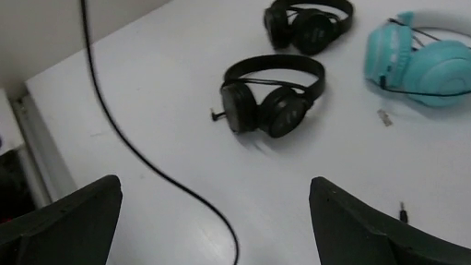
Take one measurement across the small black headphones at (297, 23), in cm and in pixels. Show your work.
True size ≈ 14.5 cm
Edge pixels: (264, 23), (351, 23)
Apparent size = 351 − 264 = 87 px
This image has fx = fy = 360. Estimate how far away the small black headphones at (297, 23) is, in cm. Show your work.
Depth = focal length × true size / apparent size = 360 × 14.5 / 87 = 60.0 cm
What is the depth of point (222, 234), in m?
0.42
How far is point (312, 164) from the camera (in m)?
0.45
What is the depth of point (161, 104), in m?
0.58
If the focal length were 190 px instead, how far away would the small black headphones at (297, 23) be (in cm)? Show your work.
Depth = focal length × true size / apparent size = 190 × 14.5 / 87 = 31.7 cm
